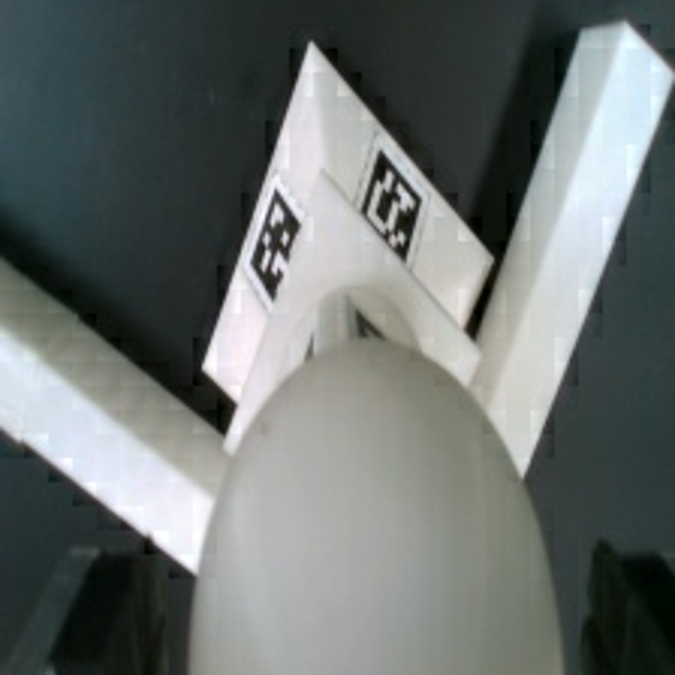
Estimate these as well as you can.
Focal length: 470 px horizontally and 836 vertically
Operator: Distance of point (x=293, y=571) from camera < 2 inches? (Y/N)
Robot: N
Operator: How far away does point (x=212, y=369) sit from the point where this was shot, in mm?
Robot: 194
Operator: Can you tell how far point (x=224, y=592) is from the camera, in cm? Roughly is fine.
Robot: 7
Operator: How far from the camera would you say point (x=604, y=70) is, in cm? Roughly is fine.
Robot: 16
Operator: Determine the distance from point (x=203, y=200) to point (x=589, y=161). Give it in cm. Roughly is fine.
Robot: 14
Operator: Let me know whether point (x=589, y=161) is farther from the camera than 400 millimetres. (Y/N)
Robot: N
